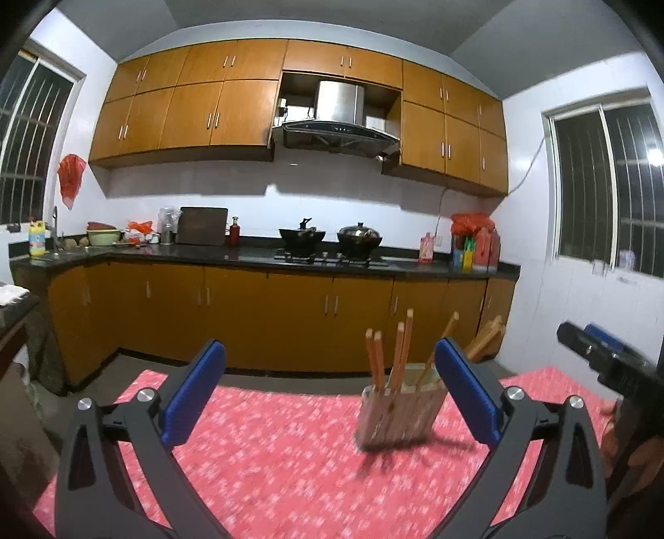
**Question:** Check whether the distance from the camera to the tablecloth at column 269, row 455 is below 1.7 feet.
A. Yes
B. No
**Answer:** A

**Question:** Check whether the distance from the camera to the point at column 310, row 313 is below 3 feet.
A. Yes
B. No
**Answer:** B

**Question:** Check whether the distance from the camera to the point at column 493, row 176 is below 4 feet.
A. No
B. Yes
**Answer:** A

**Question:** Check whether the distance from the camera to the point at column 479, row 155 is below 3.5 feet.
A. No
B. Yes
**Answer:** A

